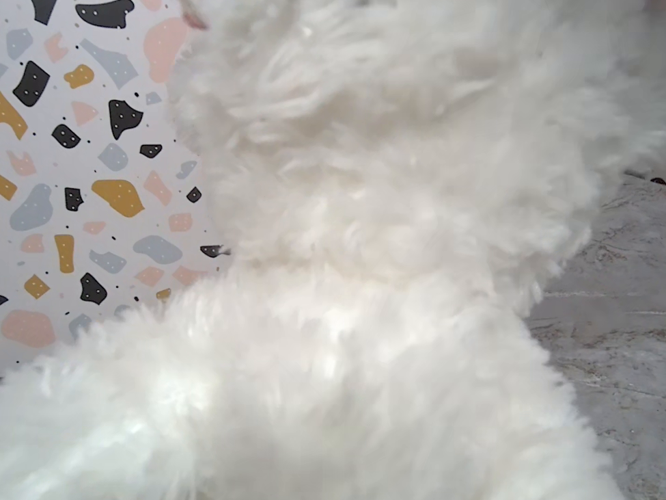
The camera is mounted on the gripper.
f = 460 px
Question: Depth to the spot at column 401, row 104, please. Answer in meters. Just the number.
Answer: 0.095

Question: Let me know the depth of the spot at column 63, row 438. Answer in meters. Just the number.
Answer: 0.085

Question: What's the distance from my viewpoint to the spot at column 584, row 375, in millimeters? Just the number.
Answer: 426

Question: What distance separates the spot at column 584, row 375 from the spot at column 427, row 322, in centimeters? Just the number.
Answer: 41.1

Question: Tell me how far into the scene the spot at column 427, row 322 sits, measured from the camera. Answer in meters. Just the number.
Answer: 0.090

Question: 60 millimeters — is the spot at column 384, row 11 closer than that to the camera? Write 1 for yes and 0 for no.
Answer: 0

